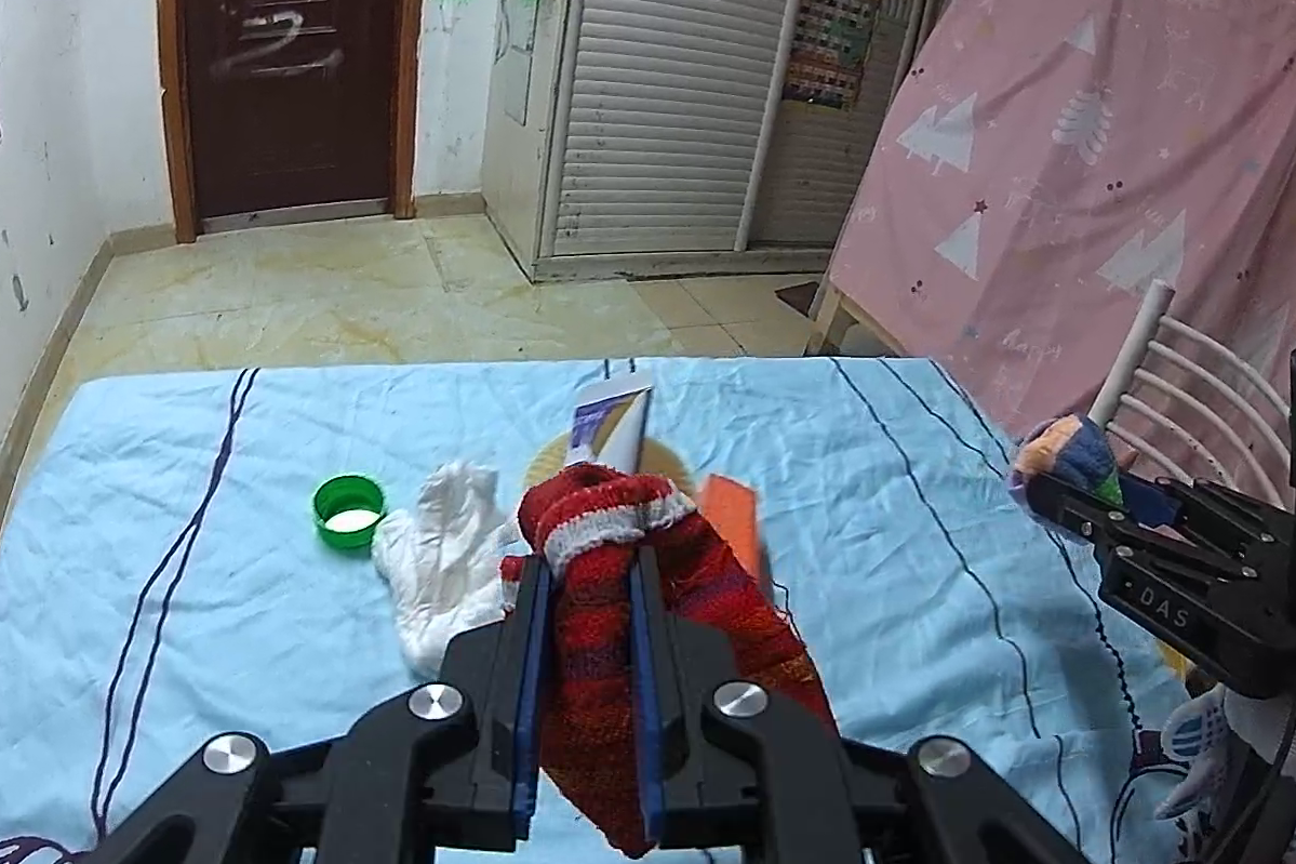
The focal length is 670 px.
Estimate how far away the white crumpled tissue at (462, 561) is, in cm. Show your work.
Real size: about 4.7 cm
Opposite edges: (387, 586), (504, 548)
Size in pixels = sqrt((504 - 387)^2 + (586 - 548)^2) = 123 px
Depth = focal length * real size / size in pixels = 670 * 4.7 / 123 = 25.6 cm
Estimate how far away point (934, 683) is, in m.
0.234
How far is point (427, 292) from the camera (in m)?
1.941
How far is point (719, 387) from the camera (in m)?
0.385
